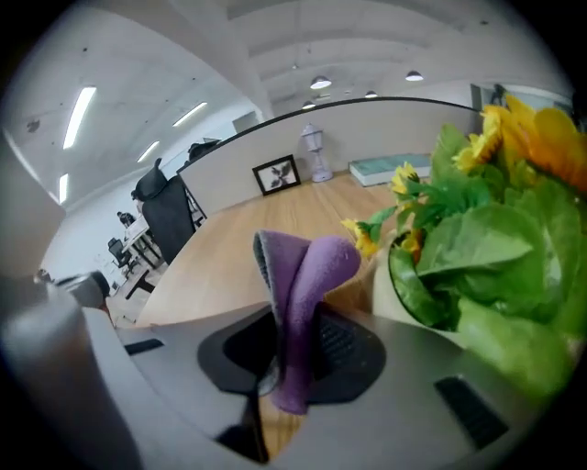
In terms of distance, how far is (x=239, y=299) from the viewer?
0.180 metres

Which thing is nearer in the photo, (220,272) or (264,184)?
(220,272)

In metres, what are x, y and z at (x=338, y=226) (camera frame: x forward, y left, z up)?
(0.237, -0.082, 0.011)

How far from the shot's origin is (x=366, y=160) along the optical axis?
0.405 meters

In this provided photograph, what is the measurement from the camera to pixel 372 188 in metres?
0.307

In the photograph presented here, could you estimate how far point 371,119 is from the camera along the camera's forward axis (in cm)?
37.3

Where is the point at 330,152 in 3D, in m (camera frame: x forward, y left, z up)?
(0.448, -0.137, 0.287)

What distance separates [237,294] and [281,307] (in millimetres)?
134

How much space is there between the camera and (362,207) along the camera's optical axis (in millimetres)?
257

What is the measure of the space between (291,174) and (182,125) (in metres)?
5.642

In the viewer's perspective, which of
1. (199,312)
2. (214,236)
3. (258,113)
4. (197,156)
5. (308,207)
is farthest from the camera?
(258,113)

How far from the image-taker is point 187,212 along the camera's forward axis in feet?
2.000

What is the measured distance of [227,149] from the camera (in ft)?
1.414

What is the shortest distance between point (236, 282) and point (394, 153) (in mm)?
680

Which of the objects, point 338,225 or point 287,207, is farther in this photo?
point 287,207

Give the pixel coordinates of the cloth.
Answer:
(298, 294)

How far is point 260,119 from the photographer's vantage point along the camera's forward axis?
354.8 centimetres

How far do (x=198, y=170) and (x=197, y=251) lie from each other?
34.9 cm
